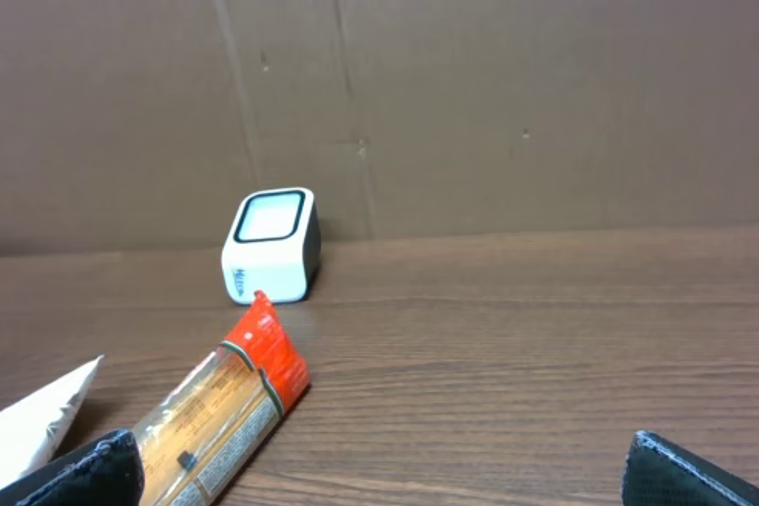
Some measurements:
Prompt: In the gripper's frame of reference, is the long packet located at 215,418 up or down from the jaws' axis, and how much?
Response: Down 0.136 m.

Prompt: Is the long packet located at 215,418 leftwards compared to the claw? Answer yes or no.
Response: yes

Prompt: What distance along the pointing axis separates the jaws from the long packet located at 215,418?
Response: 0.170 m.

